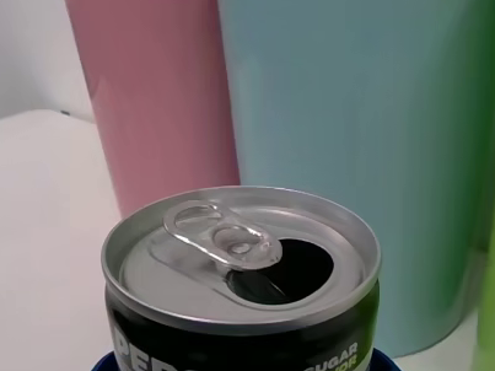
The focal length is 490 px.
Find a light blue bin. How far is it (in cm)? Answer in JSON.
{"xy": [388, 87], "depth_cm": 20.8}
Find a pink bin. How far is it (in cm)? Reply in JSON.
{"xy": [151, 58], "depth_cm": 31.2}
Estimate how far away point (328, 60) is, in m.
0.21
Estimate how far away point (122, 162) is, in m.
0.37
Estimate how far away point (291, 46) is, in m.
0.21
